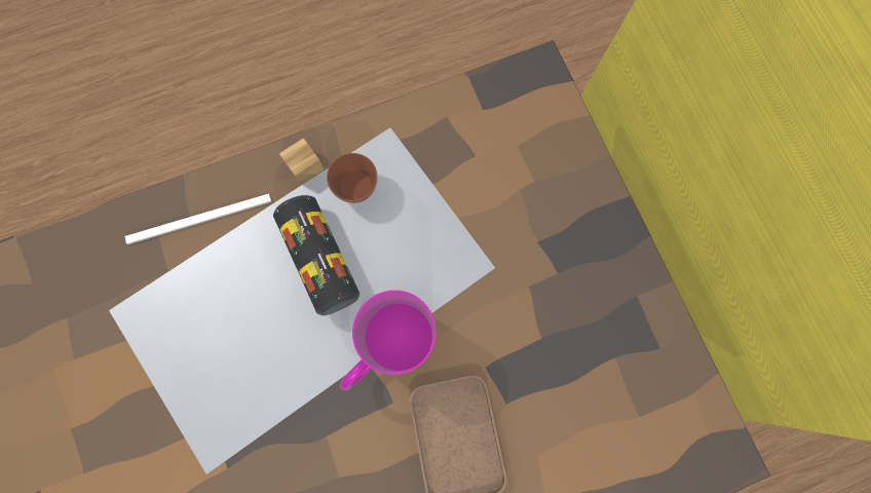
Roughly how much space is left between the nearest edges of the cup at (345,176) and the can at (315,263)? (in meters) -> ~0.02m.
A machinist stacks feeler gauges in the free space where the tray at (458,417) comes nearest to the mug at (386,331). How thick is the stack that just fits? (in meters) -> ~0.02m.
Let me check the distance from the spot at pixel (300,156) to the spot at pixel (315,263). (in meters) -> ~0.14m.
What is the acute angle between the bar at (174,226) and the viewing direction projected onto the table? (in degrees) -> ~68°.
